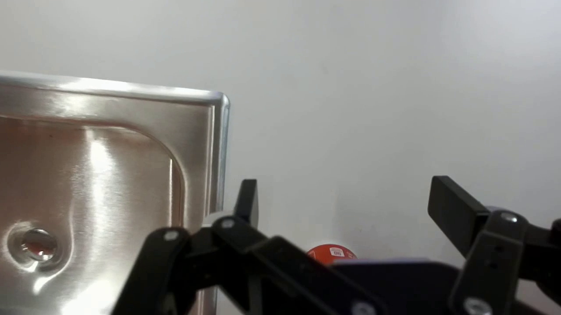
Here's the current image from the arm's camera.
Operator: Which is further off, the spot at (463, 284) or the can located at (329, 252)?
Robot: can located at (329, 252)
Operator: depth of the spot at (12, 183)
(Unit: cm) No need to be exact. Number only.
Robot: 37
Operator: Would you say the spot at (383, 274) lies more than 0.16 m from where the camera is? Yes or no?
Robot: No
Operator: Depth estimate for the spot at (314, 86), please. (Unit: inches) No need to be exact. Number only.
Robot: 10
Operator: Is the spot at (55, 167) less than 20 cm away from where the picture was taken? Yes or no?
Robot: No
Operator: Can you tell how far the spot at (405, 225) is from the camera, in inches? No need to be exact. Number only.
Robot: 11
